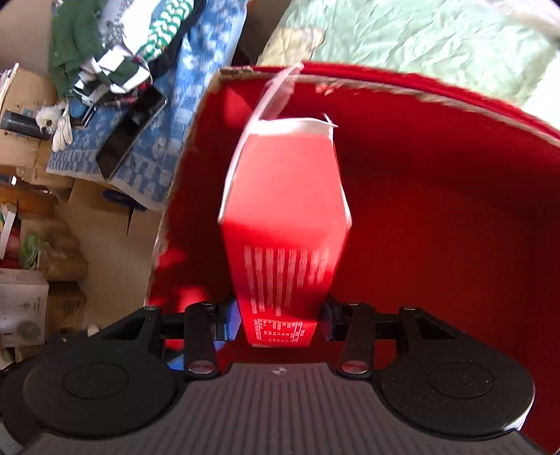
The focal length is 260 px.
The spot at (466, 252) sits 17.9 centimeters from the camera.
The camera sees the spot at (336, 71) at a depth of 10.4 centimeters.
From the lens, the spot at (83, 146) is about 39.3 centimeters away.
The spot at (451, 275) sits 18.2 centimeters from the camera.
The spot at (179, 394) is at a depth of 4.7 centimeters.
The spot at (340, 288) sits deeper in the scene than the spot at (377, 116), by 8.7 centimeters.
